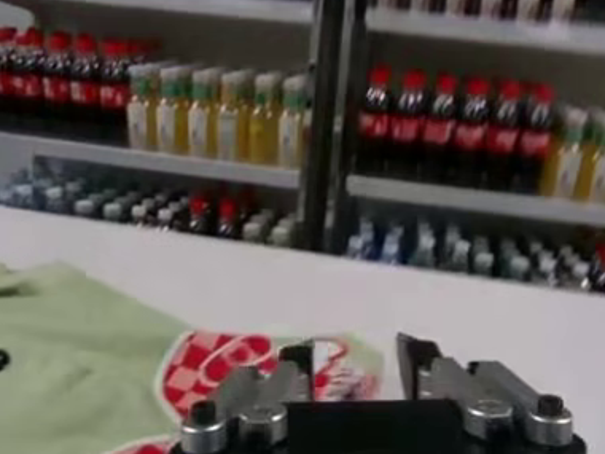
**Question:** Find the depth of the printed hem at (206, 373).
**Answer:** 29.2 cm

**Question:** What is the Euclidean distance between the surface at (188, 227) and the printed hem at (206, 373)?
**Answer:** 104.3 cm

**Question:** Has the surface at (113, 371) got more than 60 cm of space between it and the camera?
**Answer:** no

**Question:** Can you tell how far the surface at (526, 169) is from the camera?
**Answer:** 112.7 cm

**Question:** Estimate the camera's range to the surface at (378, 346).
**Answer:** 33.4 cm

**Question:** How far apart, point to point, are the surface at (274, 204) and the surface at (378, 266)?
**Answer:** 98.1 cm

**Question:** Depth estimate for the surface at (371, 152), please.
**Answer:** 117.6 cm

